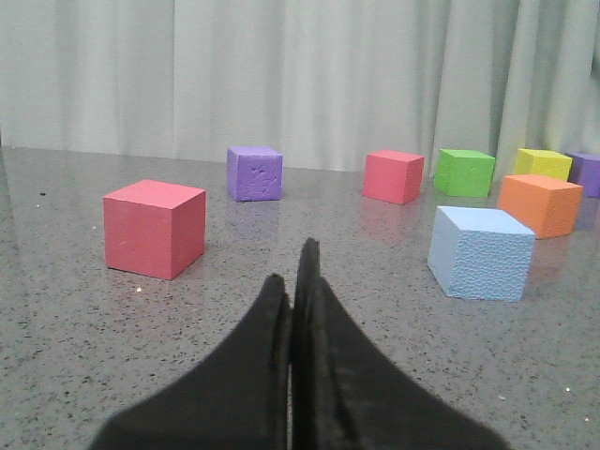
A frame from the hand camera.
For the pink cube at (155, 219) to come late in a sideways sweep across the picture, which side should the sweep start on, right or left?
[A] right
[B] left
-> [A] right
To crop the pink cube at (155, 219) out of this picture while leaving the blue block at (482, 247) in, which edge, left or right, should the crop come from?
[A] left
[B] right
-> [A] left
